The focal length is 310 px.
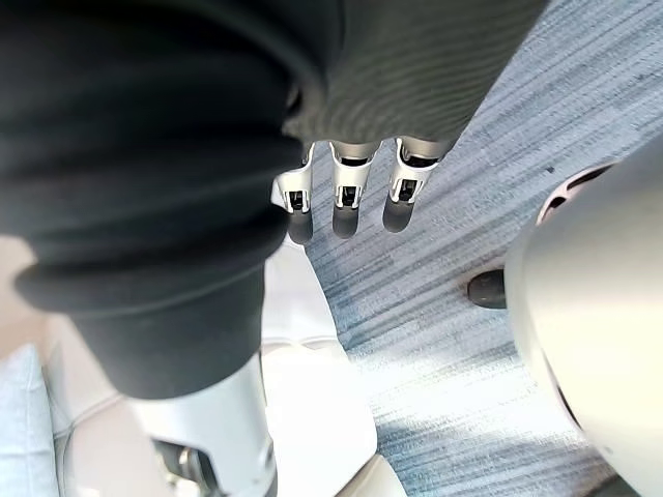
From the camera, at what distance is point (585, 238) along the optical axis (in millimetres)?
152

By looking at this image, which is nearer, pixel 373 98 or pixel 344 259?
pixel 373 98

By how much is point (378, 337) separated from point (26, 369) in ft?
1.83

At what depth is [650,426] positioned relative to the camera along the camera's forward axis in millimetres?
130

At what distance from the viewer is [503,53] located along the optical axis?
6.6cm

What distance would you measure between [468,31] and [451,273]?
58.4 cm

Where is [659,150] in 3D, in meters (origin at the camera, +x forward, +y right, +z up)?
(0.128, 0.141, 0.047)

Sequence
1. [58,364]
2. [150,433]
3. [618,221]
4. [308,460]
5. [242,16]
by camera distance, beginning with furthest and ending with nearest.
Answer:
[58,364], [308,460], [618,221], [150,433], [242,16]

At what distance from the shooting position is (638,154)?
14.1cm

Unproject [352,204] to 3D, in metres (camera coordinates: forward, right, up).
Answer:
(0.170, 0.016, 0.032)

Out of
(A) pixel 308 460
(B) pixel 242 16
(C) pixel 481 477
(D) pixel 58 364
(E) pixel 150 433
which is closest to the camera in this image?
(B) pixel 242 16

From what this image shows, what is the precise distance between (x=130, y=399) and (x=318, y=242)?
0.68 m

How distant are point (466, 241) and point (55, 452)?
2.332 ft

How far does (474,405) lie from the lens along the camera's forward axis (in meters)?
0.56

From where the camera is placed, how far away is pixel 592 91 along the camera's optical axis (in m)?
0.52

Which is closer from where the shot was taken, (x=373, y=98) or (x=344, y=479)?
(x=373, y=98)

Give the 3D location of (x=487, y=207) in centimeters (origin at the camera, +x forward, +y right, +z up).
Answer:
(57.5, 30.0, 10.1)

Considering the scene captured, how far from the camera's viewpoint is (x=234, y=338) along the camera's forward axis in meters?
0.06

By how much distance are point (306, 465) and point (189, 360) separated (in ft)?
1.21

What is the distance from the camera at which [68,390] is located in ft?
1.40

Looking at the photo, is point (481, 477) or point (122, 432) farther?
point (481, 477)

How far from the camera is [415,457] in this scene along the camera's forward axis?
0.60 meters

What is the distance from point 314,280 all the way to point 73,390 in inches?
16.07
